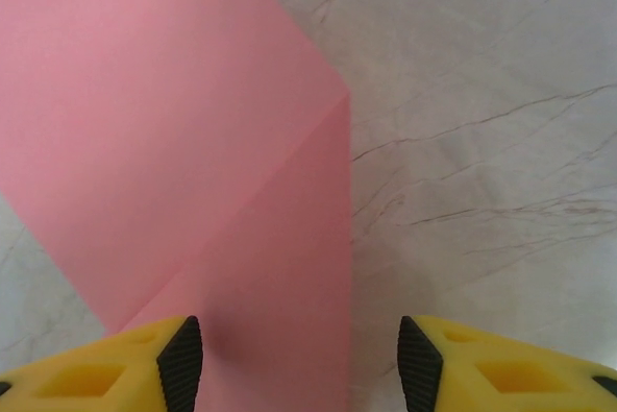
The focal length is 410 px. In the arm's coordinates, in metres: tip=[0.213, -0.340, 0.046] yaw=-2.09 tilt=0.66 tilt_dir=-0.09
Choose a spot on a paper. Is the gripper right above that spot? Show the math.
Paper: pixel (158, 119)
Where the gripper would land: (328, 315)
Offset right in the picture ~ -0.048 m
Offset up in the picture ~ 0.059 m
Picture right, in the arm's axes = (cos(yaw), sin(yaw)) = (cos(-2.09), sin(-2.09)) = (-0.496, -0.868)
Picture up, in the arm's axes = (-sin(yaw), cos(yaw)) = (0.868, -0.496)
Move = offset right * picture right + offset up * picture up = -0.048 * (-0.496, -0.868) + 0.059 * (0.868, -0.496) = (0.075, 0.012) m
New position = tip + move = (0.213, -0.340) + (0.075, 0.012) = (0.288, -0.328) m
Length of the move = sqrt(0.075**2 + 0.012**2) = 0.076 m
Lined up (within 0.02 m)? 0.076 >= 0.02, so no
